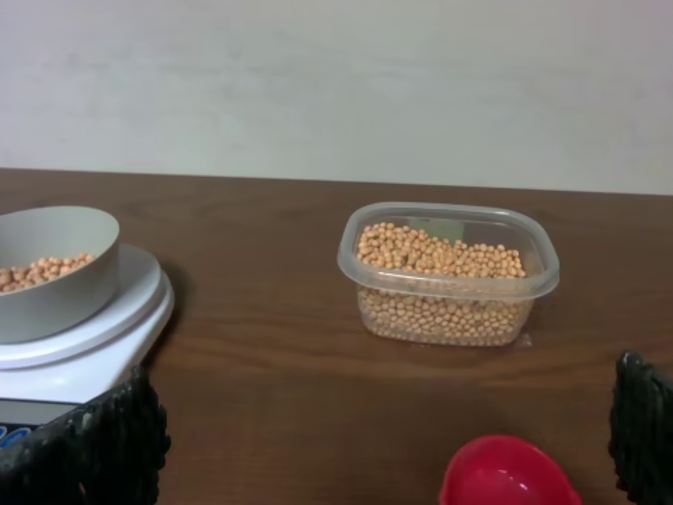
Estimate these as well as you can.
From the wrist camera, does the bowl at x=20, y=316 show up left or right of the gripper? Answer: Left
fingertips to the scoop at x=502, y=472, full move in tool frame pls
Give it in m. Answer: Right 0.068 metres / down 0.138 metres / forward 0.100 metres
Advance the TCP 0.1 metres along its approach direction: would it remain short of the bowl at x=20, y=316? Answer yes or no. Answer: Yes
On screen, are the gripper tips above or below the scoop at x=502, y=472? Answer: Above
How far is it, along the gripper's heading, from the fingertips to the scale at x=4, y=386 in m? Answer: Approx. 0.150 metres
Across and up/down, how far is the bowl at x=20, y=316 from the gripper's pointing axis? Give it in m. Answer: Left 0.216 metres / down 0.079 metres
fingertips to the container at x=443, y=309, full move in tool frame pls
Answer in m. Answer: Right 0.048 metres / down 0.103 metres / forward 0.209 metres
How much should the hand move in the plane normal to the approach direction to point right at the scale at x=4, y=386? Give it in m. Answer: Left 0.236 metres / down 0.126 metres
